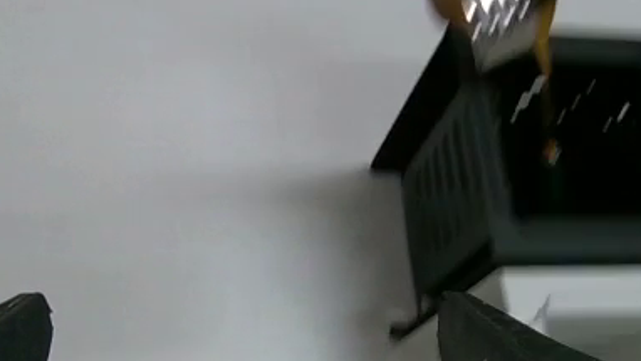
0.3m forward along the gripper axis — would that still leave it short of the black caddy located at (562, 160)? Return a boolean. -> False
hmm, the black caddy located at (562, 160)... left of my hand or right? -> Going by the photo, right.
